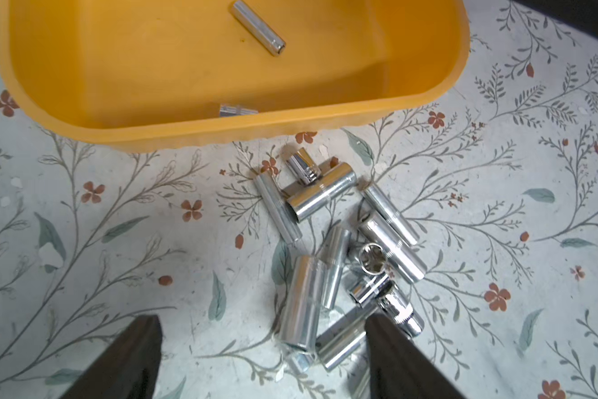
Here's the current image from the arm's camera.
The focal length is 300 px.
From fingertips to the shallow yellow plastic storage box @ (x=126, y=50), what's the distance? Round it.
8 in
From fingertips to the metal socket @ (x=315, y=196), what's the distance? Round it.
4 in
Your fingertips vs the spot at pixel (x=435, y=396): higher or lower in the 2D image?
higher
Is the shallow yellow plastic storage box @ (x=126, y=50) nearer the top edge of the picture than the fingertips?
yes
